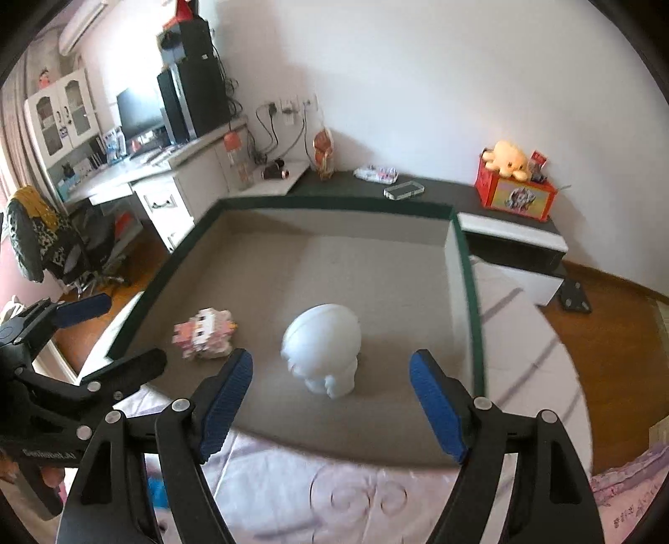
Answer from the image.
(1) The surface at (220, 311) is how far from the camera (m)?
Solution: The depth is 0.237 metres.
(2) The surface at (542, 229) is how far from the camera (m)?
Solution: The depth is 0.748 metres.
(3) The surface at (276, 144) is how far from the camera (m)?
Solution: The depth is 1.095 metres.
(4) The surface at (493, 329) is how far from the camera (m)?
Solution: The depth is 0.193 metres.
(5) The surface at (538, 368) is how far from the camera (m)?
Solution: The depth is 0.160 metres.
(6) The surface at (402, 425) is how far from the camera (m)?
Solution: The depth is 0.155 metres.
